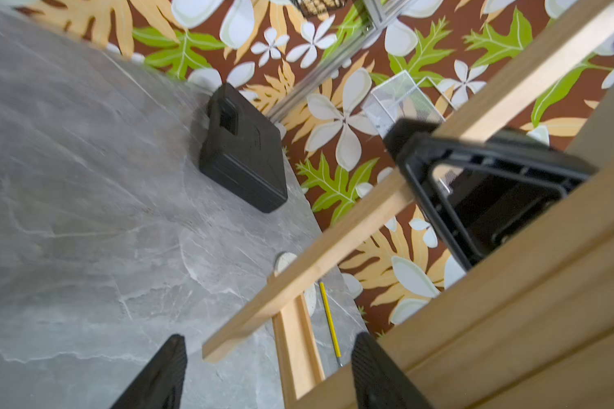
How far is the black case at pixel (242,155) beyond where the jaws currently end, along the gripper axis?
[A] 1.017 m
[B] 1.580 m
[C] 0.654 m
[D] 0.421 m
D
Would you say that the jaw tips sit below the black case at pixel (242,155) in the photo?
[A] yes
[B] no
A
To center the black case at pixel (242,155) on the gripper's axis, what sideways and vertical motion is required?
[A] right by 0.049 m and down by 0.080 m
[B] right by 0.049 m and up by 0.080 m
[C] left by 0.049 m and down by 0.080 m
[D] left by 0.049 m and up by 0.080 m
C
